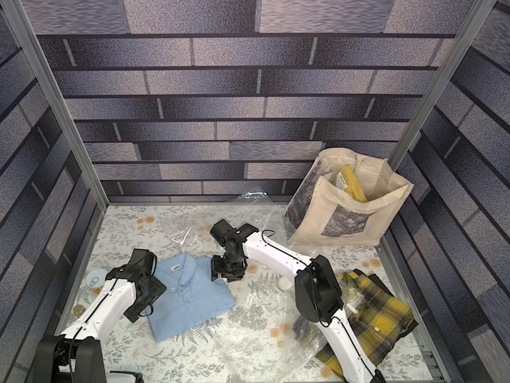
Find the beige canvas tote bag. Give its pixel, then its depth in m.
(336, 196), 0.891 m
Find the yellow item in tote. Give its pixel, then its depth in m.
(345, 180), 0.991 m
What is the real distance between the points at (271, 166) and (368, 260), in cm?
51.6
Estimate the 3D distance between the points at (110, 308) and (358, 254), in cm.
91.7
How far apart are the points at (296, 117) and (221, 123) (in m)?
0.263
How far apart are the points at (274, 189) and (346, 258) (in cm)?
41.0
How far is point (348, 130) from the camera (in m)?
1.012
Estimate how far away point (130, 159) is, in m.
1.093
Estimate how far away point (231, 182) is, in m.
1.197
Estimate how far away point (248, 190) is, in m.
1.228
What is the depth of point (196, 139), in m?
1.035
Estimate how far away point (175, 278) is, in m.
0.986
